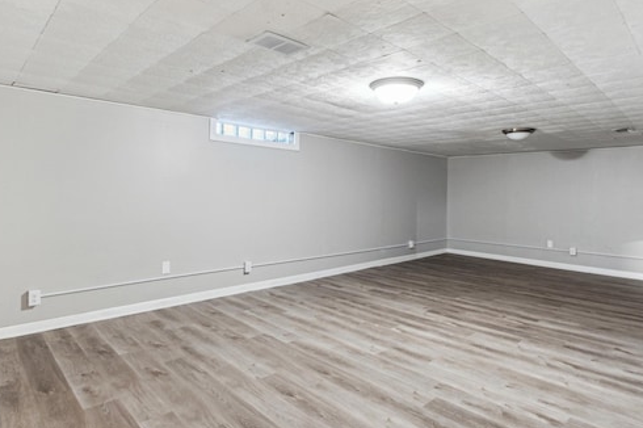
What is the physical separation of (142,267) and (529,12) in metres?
4.23

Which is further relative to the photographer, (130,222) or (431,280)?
(431,280)

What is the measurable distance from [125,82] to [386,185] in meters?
5.16

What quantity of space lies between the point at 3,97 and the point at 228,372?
3.15 metres

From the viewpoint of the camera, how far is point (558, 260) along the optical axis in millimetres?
7686

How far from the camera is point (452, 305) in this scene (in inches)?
195

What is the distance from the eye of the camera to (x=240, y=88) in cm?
347

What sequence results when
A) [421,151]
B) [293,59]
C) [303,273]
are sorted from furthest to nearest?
[421,151]
[303,273]
[293,59]

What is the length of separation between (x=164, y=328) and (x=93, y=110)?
233 cm

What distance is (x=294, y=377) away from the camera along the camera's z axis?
9.63 feet

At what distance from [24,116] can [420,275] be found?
581 cm

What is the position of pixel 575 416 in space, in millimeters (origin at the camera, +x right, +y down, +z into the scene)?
(1548, 1230, 2486)

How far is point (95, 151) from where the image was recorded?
3972 mm

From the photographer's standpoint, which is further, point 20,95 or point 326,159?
point 326,159

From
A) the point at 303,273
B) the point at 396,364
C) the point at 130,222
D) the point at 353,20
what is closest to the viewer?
the point at 353,20

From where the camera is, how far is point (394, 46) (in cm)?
245

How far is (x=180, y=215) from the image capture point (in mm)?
4647

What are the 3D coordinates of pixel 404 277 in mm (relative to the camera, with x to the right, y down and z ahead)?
(1366, 1032, 6507)

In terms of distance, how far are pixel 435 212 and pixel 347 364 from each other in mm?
6268

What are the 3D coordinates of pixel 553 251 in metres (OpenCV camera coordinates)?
(4.52, 0.71, 7.73)

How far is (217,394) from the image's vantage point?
2663 millimetres

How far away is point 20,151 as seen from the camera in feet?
11.6

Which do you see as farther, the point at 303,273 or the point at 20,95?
the point at 303,273
